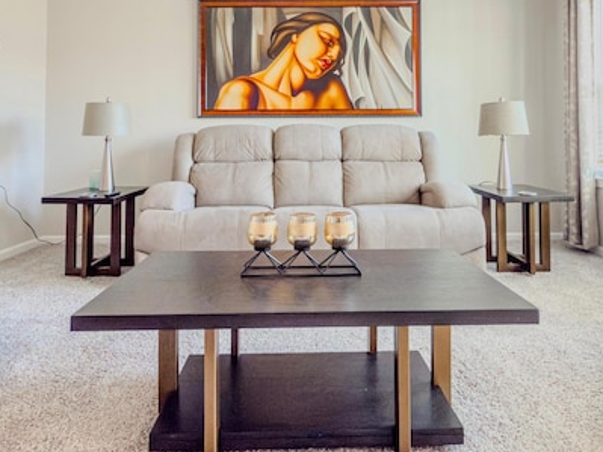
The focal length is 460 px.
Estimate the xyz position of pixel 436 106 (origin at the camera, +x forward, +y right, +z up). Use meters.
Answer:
(3.81, 1.16, 1.03)

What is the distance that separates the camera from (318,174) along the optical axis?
3408 mm

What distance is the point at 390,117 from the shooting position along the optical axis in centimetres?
380

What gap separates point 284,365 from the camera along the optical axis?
1.65 meters

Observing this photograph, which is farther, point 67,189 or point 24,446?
point 67,189

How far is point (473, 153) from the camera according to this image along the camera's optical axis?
3857 millimetres

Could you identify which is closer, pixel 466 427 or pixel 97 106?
pixel 466 427

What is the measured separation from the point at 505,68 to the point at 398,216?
6.40 feet

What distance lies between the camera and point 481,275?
143 centimetres

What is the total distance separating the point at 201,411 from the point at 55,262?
2.56 m

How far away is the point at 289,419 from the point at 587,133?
3.19 meters

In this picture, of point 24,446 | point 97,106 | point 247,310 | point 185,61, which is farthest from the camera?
point 185,61

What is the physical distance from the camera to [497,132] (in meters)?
3.09

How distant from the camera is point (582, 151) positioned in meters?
3.33

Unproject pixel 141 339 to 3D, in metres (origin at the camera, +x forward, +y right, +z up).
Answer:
(2.12, -0.68, -0.48)

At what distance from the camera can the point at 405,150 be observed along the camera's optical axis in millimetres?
3463

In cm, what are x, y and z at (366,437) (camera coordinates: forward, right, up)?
(131, 18, -56)

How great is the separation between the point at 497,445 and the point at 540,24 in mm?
3655

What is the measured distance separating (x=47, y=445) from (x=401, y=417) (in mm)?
985

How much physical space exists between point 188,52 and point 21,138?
145cm

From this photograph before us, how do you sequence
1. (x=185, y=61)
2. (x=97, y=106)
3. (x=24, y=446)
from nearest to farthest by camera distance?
(x=24, y=446)
(x=97, y=106)
(x=185, y=61)

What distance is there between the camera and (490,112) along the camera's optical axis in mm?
3147

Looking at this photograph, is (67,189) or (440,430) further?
(67,189)
